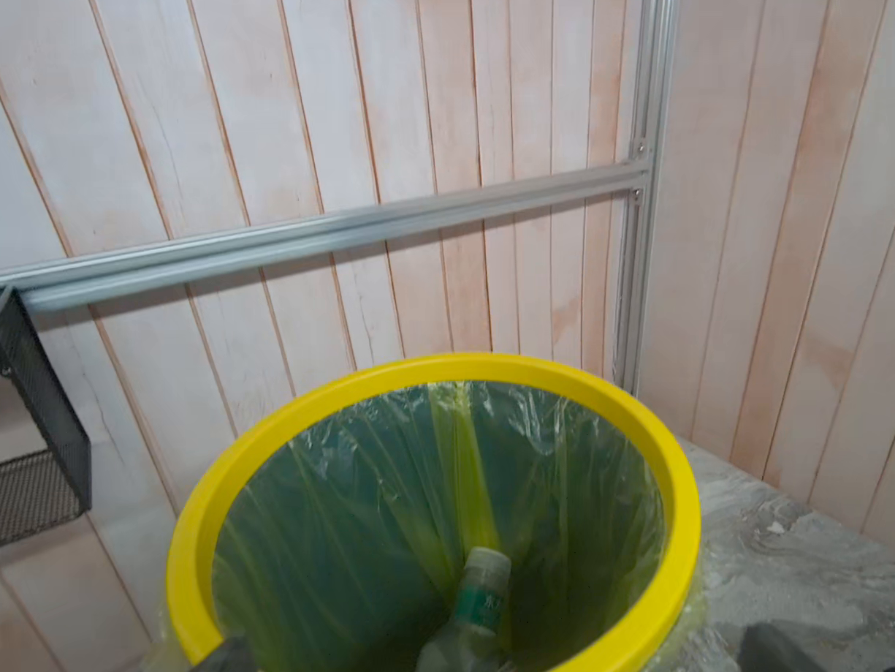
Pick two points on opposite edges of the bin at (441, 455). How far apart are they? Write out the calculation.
Actual size ~ 23.3 cm
Edge pixels: (166, 572), (691, 580)
Size in the image = sqrt((691 - 166)**2 + (580 - 572)**2) = 525 px
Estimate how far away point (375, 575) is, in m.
0.40
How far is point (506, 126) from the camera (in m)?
0.62
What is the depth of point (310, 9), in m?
0.46
